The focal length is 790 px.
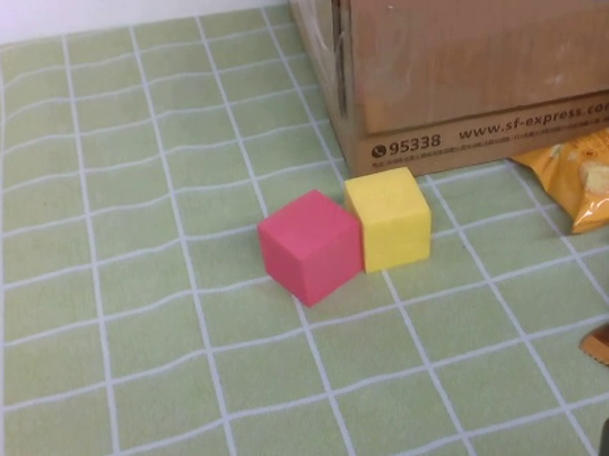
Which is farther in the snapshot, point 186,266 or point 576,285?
point 186,266

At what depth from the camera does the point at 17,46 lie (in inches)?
24.63

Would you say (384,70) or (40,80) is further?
(40,80)

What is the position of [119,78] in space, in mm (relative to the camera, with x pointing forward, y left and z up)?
(584, 131, 106)

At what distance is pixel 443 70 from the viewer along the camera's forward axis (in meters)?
0.417

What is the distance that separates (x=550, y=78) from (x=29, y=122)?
33.8 cm

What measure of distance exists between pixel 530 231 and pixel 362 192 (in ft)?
0.328

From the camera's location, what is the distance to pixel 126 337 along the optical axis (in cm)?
40.5

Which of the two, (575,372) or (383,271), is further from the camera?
(383,271)

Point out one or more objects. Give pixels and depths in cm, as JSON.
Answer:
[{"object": "cubes", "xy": [345, 237], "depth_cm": 39.6}]

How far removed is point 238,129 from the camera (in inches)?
20.80

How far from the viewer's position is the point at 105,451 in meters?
0.357

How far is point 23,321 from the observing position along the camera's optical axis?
1.376 ft

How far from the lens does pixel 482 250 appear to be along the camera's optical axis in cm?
42.9

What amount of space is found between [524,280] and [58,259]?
254 mm

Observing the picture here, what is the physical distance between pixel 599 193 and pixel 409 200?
0.103 m

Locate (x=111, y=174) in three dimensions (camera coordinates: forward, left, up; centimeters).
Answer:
(50.3, 11.9, 3.3)

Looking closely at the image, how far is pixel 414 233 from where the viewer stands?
0.411 meters
